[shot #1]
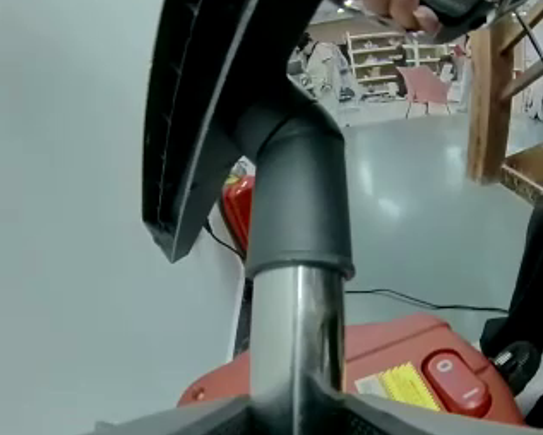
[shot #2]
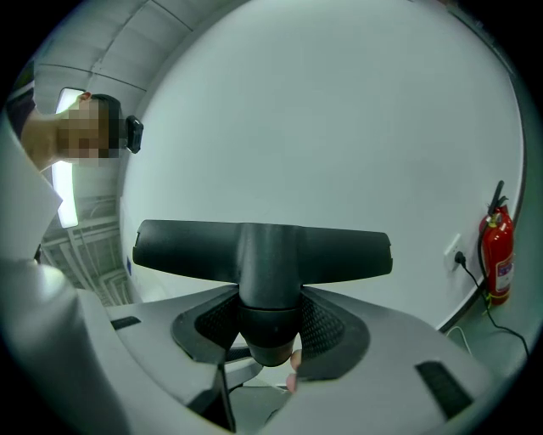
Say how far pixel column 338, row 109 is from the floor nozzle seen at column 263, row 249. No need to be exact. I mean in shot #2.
Close to 38 centimetres.
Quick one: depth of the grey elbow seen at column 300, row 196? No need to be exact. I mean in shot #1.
It's roughly 11 centimetres from the lens.
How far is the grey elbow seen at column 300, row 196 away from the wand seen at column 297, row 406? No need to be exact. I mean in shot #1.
It's about 8 centimetres.
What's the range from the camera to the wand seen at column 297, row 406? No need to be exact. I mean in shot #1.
About 8 centimetres.
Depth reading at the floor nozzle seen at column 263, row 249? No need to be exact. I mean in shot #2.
The depth is 9 centimetres.
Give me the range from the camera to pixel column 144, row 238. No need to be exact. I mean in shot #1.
The camera is 41 centimetres from pixel column 144, row 238.
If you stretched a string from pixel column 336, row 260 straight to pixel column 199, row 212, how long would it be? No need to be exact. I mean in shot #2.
About 46 centimetres, straight-line.
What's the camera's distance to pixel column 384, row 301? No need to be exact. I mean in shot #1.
It's about 76 centimetres away.
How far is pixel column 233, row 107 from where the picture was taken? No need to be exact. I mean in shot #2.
Approximately 34 centimetres.
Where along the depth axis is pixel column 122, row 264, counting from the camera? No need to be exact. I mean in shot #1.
Looks like 34 centimetres.
